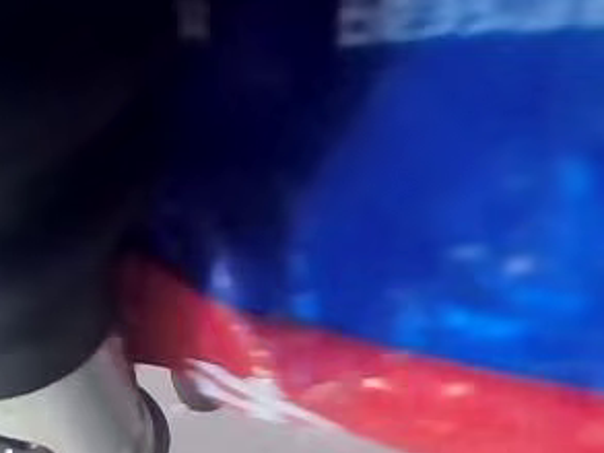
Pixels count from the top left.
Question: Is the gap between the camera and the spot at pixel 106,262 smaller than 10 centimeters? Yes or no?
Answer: yes

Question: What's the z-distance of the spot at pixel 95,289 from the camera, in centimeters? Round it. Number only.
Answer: 7

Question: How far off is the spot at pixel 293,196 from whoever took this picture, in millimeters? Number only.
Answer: 76

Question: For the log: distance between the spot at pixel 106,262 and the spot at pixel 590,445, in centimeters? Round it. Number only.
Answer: 6

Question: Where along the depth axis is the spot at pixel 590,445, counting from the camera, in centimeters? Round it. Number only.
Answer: 7

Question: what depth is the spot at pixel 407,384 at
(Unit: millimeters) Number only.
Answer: 77

